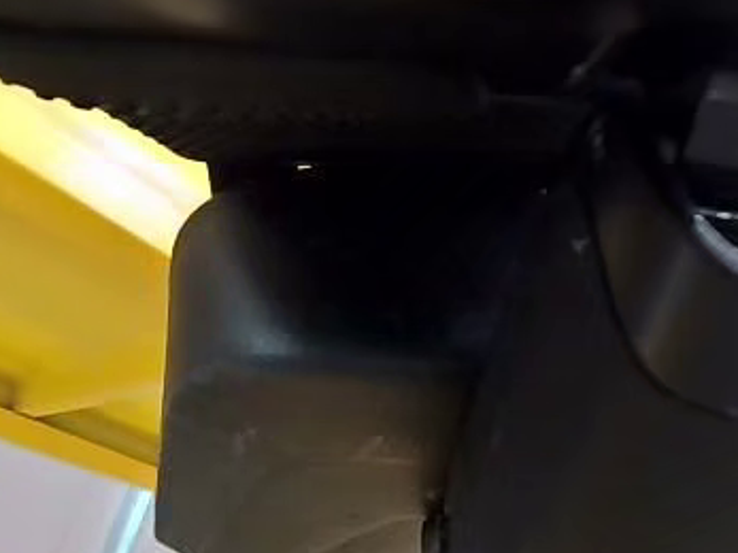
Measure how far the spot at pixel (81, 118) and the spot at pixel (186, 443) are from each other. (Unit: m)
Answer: 0.144 metres
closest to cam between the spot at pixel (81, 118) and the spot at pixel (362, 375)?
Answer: The spot at pixel (362, 375)
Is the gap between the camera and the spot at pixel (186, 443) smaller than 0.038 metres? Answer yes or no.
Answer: No
